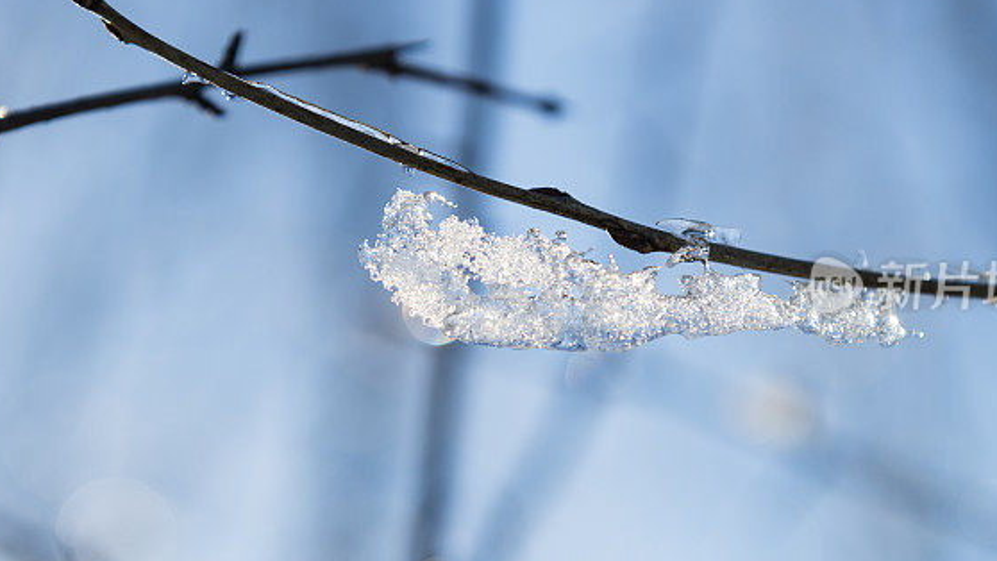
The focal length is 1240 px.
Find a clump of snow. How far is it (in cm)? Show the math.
Pixel: (585, 292)
Endpoints: (360, 254), (906, 334)
Apparent size = sqrt((906 - 360)**2 + (334 - 254)**2) = 552 px
Real size ~ 6.4 cm
Depth = focal length * real size / apparent size = 1240 * 6.4 / 552 = 14.4 cm
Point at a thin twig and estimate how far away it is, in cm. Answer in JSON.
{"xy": [258, 68], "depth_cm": 15.0}
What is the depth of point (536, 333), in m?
0.144
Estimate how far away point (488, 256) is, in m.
0.147
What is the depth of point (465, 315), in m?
0.147
